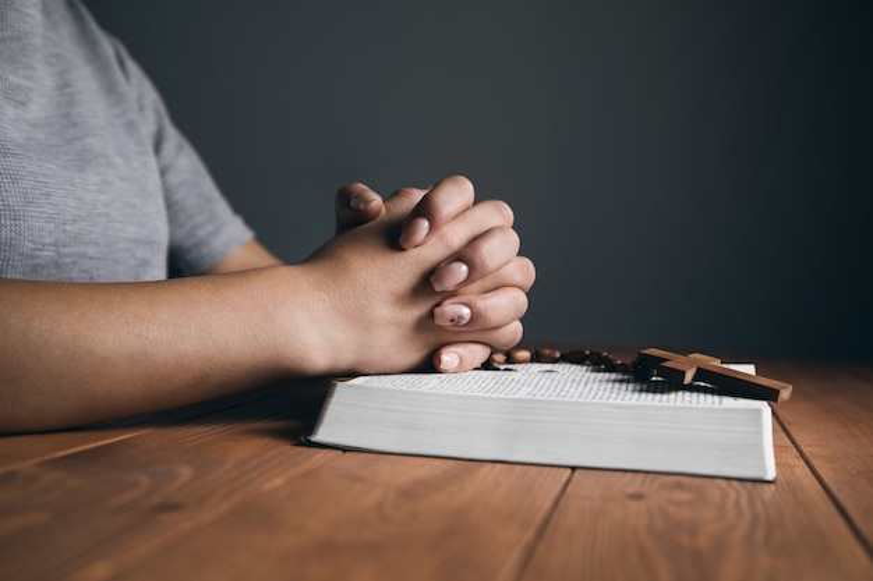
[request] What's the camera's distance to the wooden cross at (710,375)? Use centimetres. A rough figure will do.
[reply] About 61 centimetres.
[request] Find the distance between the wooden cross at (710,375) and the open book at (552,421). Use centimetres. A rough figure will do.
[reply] About 10 centimetres.
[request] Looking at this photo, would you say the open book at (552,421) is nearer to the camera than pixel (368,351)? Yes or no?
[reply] Yes.
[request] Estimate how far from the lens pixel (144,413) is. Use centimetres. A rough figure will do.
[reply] About 64 centimetres.
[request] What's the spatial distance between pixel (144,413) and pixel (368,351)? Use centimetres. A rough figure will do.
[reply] About 12 centimetres.
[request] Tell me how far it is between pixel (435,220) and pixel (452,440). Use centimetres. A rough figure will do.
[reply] About 17 centimetres.
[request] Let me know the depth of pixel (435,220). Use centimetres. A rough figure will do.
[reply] About 70 centimetres.
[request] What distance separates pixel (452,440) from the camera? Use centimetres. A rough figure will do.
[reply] About 57 centimetres.
